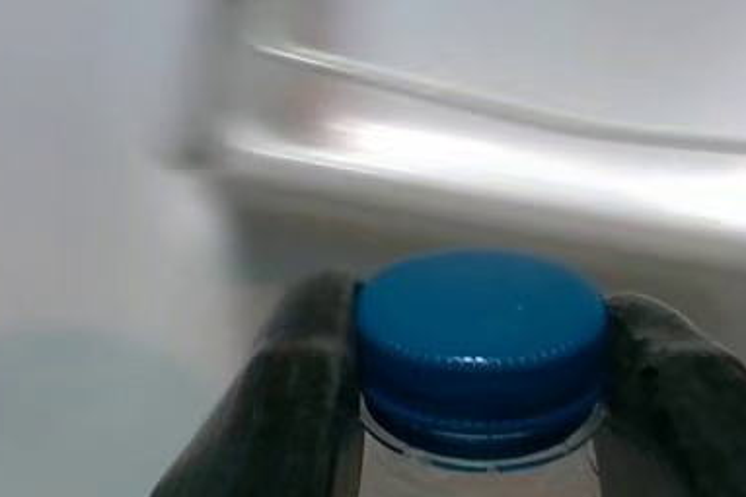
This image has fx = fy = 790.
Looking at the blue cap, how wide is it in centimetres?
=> Roughly 2.6 cm.
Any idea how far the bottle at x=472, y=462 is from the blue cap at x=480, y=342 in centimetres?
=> Roughly 1.3 cm.
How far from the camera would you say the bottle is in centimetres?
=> Roughly 8.1 cm.
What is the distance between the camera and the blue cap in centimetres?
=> Roughly 8.0 cm.
